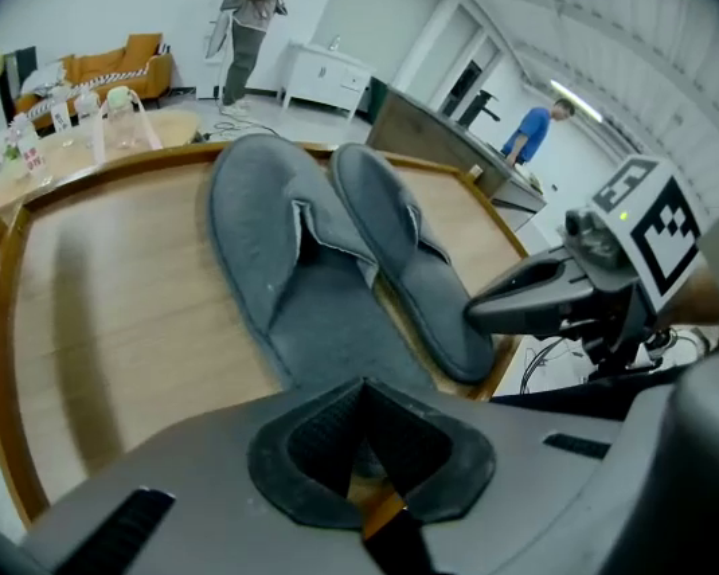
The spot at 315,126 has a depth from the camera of 1794 millimetres.
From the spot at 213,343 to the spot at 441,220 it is 281 millimetres.
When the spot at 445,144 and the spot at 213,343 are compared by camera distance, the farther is the spot at 445,144.
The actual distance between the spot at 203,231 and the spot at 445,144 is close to 544 millimetres.
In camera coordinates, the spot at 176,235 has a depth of 107 millimetres.
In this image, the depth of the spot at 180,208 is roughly 114 millimetres.
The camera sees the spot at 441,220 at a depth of 260 millimetres.
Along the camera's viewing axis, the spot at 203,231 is 117 millimetres out.
